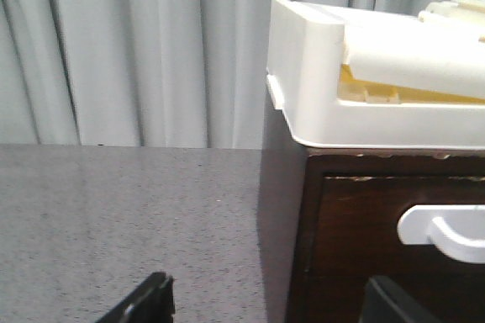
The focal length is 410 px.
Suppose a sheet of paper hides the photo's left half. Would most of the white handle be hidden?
no
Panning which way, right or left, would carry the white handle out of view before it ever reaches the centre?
left
